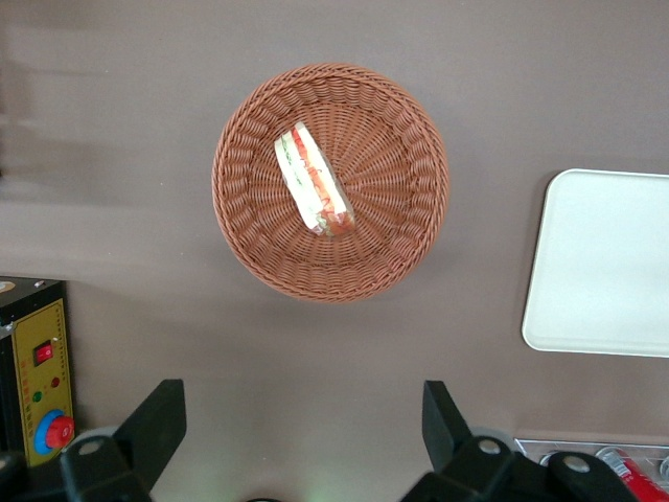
Input: If we want the gripper closer to the basket at (397,200), do we nudge it right or left?
A. right
B. left
Output: A. right
Input: do the fingertips overshoot the sandwich when the gripper goes 490 mm forward?
A. Yes
B. No
Output: A. Yes
Input: Toward the basket at (397,200), how far does the sandwich at (312,181) need to go in each camera direction: left/right, up/down, forward/back?
A. 109 mm right, 9 mm down, 90 mm forward
B. 109 mm left, 9 mm down, 90 mm forward
Output: A. 109 mm right, 9 mm down, 90 mm forward
